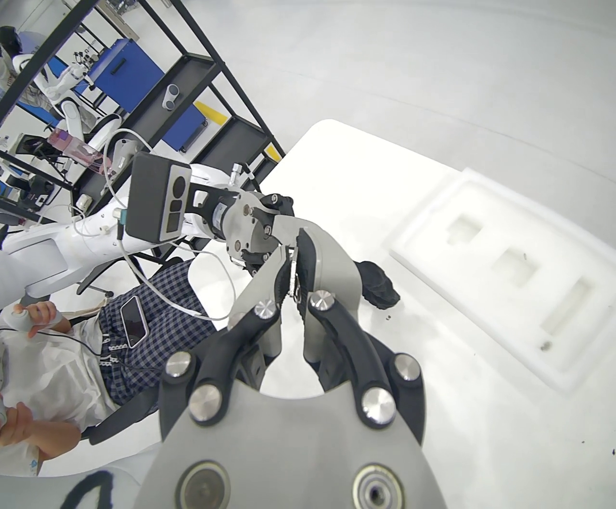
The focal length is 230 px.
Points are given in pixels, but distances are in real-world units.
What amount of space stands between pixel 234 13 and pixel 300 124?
320.7 centimetres

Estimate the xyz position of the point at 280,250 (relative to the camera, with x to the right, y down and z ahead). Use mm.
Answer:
(-11, 3, 117)

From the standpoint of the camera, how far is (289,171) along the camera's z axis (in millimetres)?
623

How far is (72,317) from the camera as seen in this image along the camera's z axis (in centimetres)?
79.8

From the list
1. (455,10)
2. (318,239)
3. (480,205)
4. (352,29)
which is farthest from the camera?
(352,29)

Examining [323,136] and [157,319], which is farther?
[157,319]

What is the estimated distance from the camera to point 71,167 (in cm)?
337.6

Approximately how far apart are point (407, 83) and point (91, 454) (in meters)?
3.205

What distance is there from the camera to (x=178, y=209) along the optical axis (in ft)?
0.631

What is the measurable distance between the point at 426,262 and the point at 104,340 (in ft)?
3.039

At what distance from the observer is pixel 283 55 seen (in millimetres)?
2094

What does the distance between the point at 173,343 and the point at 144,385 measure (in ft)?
0.507

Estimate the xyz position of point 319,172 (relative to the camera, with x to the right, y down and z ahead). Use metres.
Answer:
(0.046, -0.185, 0.580)

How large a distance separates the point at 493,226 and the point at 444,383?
26.4 cm

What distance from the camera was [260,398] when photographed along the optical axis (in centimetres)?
6.1

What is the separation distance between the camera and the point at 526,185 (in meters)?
0.912

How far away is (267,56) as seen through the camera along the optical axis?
2.213m

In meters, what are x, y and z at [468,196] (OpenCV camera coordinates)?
(0.293, -0.087, 0.387)

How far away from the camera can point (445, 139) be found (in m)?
1.140

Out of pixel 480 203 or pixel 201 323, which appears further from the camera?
pixel 201 323

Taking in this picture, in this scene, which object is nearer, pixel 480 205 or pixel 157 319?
pixel 480 205

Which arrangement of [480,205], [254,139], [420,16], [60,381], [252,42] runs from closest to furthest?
[480,205] → [60,381] → [254,139] → [420,16] → [252,42]

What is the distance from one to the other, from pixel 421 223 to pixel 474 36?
179.5cm
